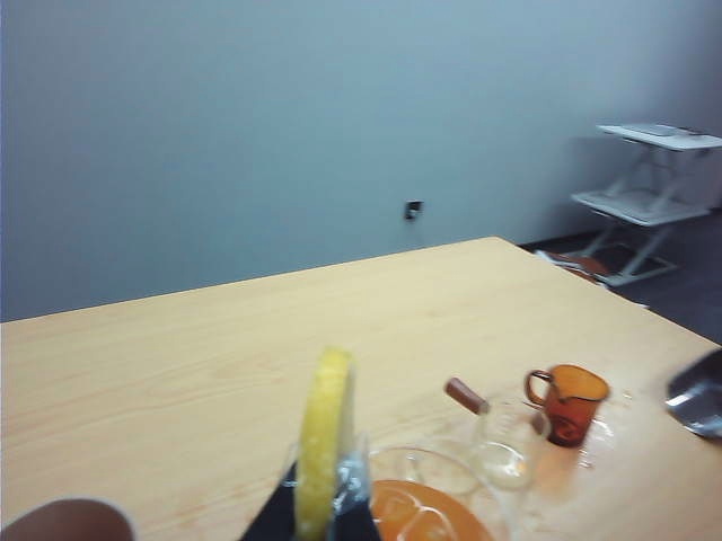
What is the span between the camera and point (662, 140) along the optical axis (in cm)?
251.7

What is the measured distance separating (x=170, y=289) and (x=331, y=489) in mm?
1855

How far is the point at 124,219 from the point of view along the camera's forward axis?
1.606m

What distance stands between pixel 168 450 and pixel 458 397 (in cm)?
26.6

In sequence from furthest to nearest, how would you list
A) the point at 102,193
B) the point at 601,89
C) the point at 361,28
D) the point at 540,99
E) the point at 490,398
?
the point at 601,89, the point at 540,99, the point at 361,28, the point at 102,193, the point at 490,398

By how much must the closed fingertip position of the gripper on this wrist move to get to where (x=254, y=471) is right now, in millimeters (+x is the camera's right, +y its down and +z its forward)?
(-89, 131, 339)

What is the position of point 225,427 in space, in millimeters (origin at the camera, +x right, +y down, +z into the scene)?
(-135, 144, 475)

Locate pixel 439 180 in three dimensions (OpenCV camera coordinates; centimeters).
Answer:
(31.9, -42.3, 237.6)

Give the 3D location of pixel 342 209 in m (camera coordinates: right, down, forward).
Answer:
(-0.119, -0.264, 2.140)

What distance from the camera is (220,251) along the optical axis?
1.856 m

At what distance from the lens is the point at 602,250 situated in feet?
10.312

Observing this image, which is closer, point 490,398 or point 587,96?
point 490,398

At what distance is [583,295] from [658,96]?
8.623 ft

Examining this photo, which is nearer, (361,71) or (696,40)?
(361,71)

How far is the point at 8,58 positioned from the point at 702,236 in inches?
159.19

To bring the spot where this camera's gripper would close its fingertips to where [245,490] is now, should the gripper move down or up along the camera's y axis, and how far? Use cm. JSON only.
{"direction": "down", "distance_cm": 13.9}

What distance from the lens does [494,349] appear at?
25.64 inches

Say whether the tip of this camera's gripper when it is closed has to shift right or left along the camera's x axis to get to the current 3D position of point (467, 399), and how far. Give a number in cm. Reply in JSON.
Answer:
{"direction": "right", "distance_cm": 10.2}

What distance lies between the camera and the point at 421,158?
2262 millimetres

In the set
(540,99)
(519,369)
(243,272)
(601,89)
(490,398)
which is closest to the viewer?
(490,398)

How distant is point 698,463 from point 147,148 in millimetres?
1546

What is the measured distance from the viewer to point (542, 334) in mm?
702

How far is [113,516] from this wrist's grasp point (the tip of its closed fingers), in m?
0.248

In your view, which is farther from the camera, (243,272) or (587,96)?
(587,96)

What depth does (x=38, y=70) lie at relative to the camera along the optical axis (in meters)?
1.286

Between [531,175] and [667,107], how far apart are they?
1014 millimetres

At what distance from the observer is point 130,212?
160.6 centimetres
